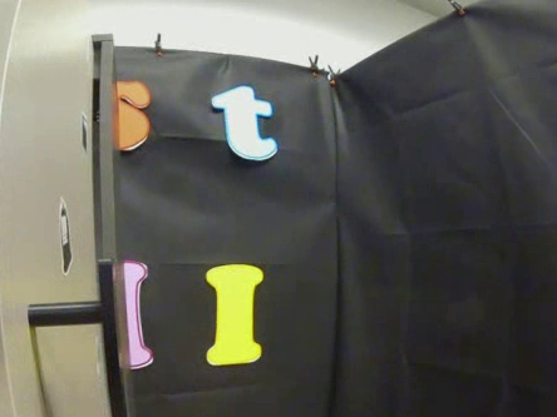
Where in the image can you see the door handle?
(114,373)

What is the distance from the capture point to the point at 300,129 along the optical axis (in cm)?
122.6

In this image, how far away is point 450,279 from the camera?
85.9cm

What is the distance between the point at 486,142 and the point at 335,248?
1.803 feet

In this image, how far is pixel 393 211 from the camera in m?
1.055

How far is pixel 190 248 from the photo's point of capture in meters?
0.977

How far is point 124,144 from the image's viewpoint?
932mm

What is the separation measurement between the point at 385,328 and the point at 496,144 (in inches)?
23.00

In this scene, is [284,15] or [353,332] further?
[284,15]

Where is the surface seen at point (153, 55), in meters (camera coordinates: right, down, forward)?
(-0.328, -0.523, 1.064)

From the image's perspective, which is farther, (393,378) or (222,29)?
(222,29)

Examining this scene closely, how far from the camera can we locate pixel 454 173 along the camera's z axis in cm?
89.8

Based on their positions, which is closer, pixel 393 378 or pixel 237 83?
pixel 393 378

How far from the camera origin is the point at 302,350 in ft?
3.364

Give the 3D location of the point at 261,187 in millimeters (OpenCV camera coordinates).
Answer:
(-45, -67, 1112)

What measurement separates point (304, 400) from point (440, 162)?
31.21 inches

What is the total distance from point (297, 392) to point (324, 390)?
0.277 ft

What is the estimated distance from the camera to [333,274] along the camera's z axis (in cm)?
112.1
